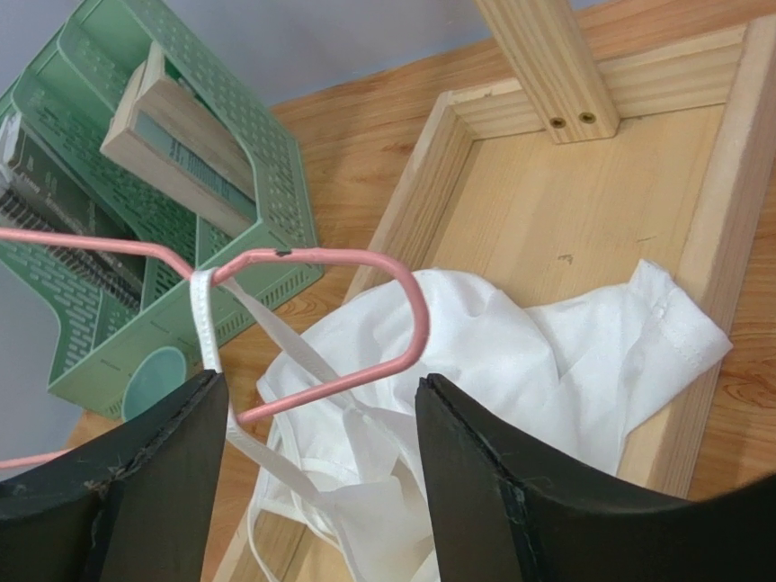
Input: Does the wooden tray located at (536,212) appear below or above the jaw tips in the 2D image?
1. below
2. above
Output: 2
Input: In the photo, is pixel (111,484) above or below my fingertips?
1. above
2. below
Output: 2
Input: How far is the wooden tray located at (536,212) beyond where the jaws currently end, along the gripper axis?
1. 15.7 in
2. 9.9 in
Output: 2
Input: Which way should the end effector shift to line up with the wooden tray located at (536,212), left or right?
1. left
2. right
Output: 2
